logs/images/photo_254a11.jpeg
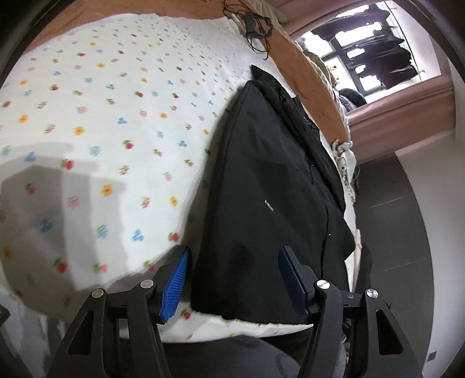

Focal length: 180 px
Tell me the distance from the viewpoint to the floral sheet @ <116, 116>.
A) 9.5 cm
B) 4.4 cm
A)
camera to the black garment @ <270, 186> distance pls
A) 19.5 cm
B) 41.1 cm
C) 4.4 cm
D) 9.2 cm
A)
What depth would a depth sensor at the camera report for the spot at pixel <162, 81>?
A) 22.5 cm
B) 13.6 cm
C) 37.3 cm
B)
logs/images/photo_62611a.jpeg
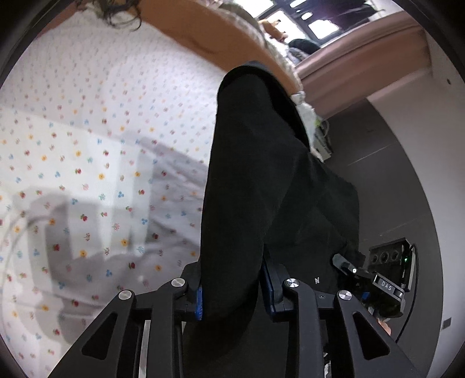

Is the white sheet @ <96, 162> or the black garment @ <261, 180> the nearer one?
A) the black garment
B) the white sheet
A)
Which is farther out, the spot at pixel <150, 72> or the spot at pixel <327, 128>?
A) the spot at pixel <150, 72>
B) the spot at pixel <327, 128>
B)
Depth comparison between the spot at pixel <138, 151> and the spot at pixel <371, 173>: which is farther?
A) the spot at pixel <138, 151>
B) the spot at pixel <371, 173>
B)
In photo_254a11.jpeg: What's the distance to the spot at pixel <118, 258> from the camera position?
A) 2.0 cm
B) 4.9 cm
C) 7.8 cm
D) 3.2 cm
C)
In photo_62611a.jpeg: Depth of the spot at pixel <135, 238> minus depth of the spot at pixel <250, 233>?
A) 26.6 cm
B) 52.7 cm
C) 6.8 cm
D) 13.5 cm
C)
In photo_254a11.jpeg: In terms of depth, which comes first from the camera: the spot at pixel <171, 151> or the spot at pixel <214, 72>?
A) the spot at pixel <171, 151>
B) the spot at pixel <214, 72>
A)
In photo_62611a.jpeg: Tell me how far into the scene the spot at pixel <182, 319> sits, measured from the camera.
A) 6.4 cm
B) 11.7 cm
A)
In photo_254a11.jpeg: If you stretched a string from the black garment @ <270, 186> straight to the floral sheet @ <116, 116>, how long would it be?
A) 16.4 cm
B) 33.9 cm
A)
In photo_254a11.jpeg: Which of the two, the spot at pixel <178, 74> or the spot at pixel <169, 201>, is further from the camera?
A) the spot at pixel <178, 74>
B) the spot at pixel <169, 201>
A)
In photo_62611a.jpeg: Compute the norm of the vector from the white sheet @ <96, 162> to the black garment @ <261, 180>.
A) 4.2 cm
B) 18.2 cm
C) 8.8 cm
B)
